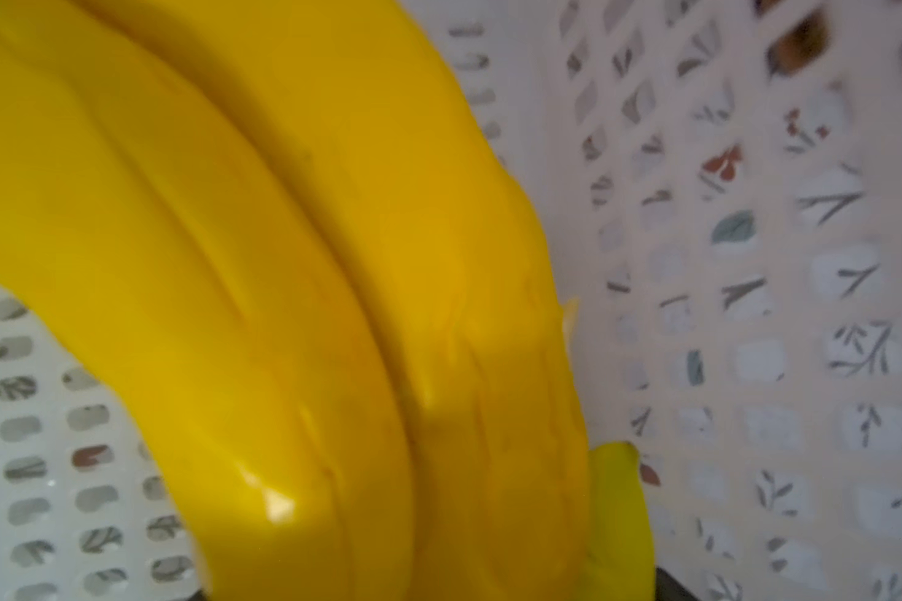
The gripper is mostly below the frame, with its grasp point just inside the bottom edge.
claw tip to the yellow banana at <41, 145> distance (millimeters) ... 101
